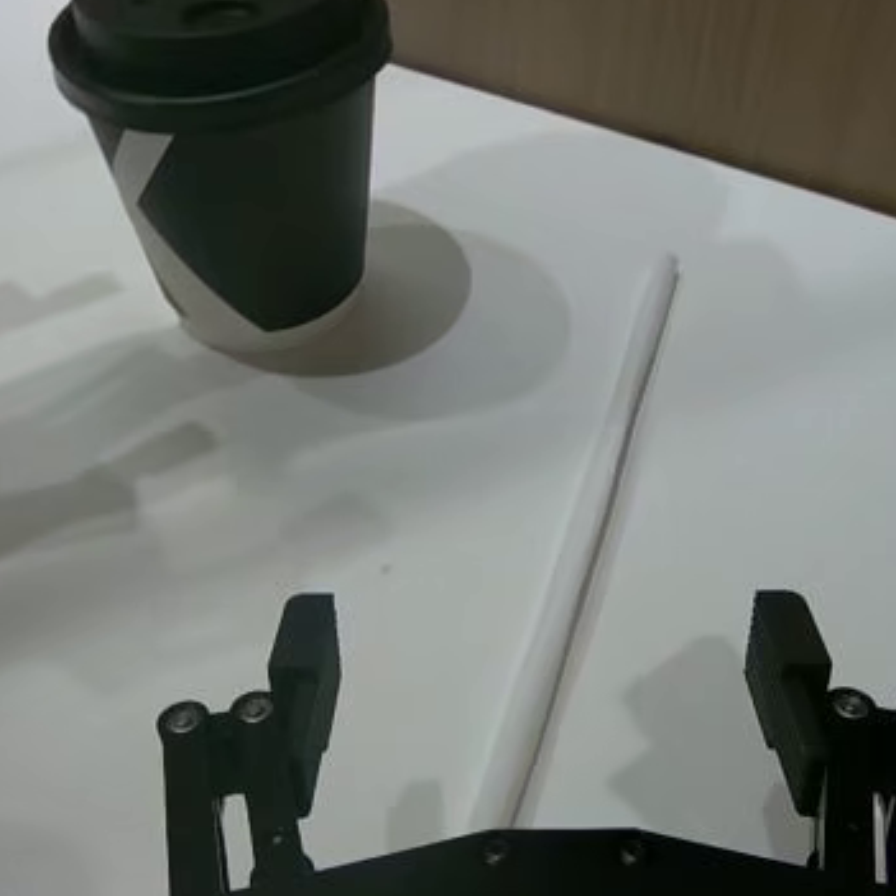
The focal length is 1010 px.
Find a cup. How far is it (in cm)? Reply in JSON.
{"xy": [218, 39], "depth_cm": 23.6}
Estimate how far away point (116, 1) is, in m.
0.249
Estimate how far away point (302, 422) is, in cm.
29.6
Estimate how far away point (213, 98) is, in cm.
23.8
